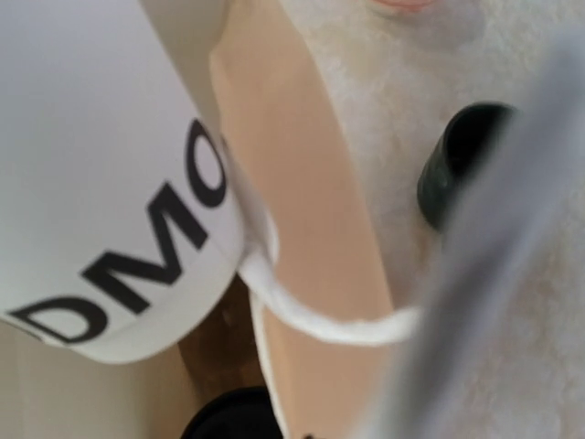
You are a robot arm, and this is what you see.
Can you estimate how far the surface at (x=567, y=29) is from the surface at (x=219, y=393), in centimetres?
About 52.1cm apart.
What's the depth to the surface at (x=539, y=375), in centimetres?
That's 33.9cm.
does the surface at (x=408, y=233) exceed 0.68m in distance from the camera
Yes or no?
No
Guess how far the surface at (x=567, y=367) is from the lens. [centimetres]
I'd estimate 34.1cm.
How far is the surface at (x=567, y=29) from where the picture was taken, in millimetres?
About 461mm from the camera.
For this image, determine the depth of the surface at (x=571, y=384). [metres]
The surface at (x=571, y=384) sits about 0.336m away.
